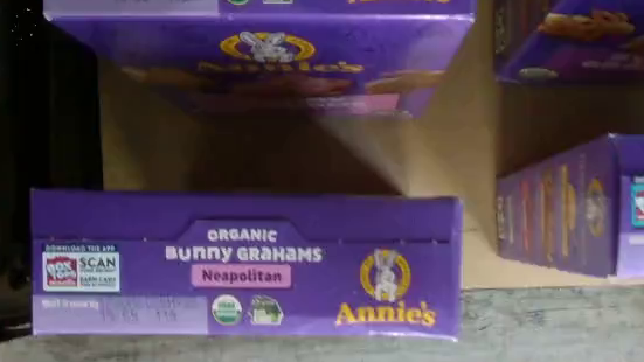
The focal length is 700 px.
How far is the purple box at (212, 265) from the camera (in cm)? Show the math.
Actual size ~ 13.5 cm
Opposite edges: (33, 262), (459, 270)
Apparent size = sqrt((459 - 33)**2 + (270 - 262)**2) = 426 px
Depth = focal length * actual size / apparent size = 700 * 13.5 / 426 = 22.2 cm
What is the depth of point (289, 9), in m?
0.22
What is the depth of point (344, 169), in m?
0.42
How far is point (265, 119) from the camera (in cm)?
41.9
